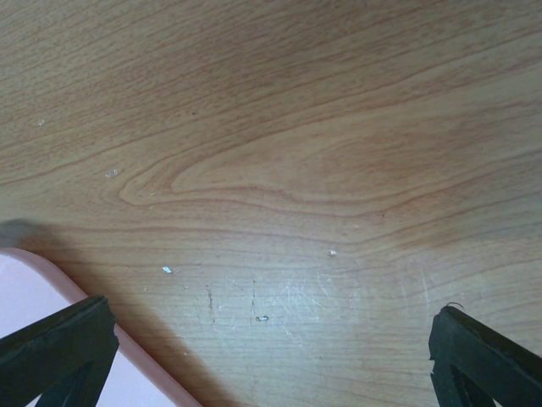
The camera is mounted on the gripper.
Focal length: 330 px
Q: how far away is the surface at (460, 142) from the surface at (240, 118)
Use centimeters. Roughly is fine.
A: 7 centimeters
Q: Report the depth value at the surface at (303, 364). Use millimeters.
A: 146 millimeters
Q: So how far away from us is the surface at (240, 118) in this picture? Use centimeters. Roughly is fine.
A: 12 centimeters
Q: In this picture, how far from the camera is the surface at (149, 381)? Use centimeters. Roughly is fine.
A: 15 centimeters
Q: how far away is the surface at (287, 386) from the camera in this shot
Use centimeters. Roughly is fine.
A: 15 centimeters
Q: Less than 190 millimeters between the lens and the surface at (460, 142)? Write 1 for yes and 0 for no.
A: 1
